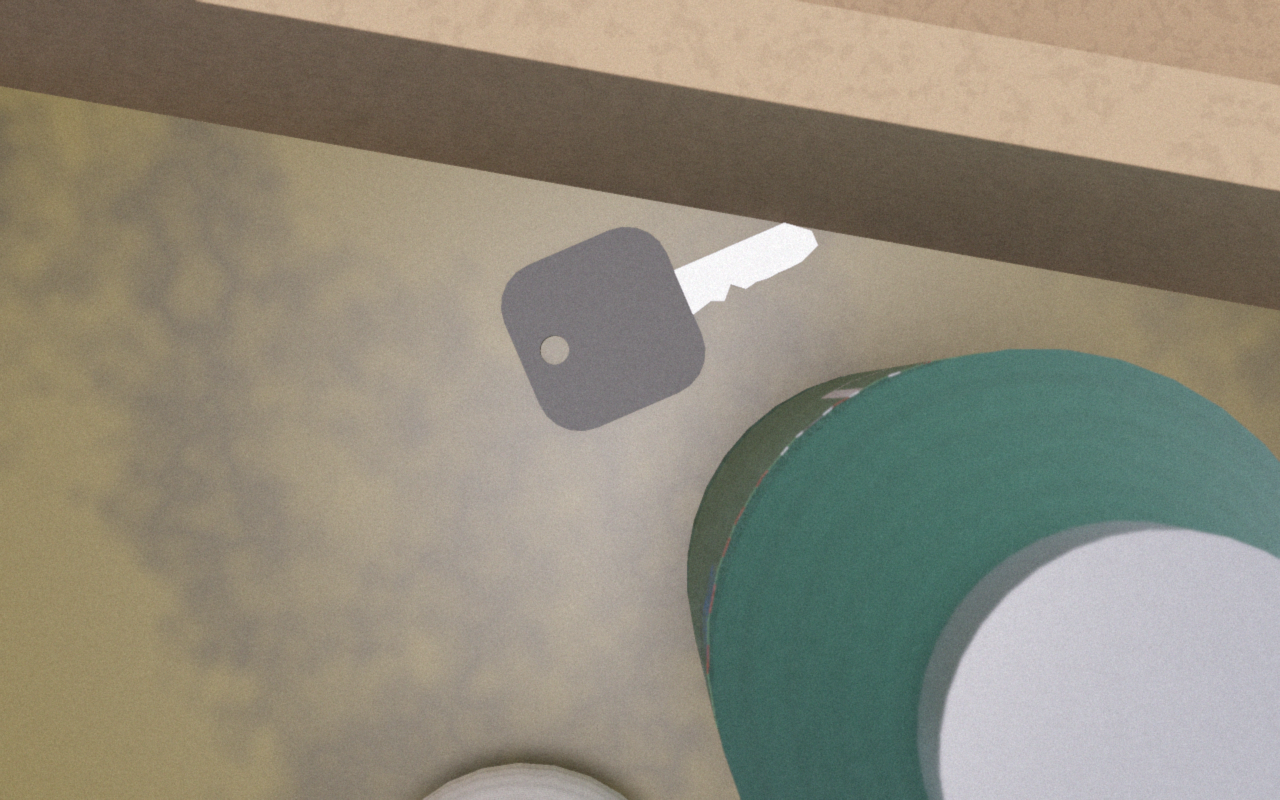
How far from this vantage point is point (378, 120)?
287mm

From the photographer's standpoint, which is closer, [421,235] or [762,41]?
[762,41]

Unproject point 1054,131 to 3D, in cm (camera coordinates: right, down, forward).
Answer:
(3.7, -2.4, 21.1)

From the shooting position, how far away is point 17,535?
0.331 m

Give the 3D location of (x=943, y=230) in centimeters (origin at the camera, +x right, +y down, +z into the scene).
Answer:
(3.8, -2.1, 30.1)

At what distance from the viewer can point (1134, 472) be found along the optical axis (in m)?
0.188

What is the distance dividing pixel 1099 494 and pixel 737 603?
0.123 feet

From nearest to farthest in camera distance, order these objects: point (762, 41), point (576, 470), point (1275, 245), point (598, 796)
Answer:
1. point (762, 41)
2. point (1275, 245)
3. point (598, 796)
4. point (576, 470)

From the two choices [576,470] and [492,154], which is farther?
[576,470]

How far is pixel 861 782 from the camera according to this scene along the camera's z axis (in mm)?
188

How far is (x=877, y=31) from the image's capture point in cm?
21.1

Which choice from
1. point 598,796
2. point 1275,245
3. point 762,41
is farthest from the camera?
point 598,796

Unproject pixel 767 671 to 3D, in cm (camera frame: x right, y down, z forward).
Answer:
(1.1, 2.3, 20.1)

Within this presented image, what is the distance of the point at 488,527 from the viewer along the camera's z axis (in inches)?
13.03

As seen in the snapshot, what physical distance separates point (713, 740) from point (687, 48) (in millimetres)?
143

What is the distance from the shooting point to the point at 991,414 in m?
0.199

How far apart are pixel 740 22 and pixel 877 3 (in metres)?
0.121

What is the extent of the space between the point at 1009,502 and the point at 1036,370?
2.4cm

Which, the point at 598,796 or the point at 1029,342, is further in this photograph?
the point at 1029,342

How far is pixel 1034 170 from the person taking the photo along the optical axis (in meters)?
0.227

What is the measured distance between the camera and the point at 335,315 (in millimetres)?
331

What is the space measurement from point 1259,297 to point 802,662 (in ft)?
0.474
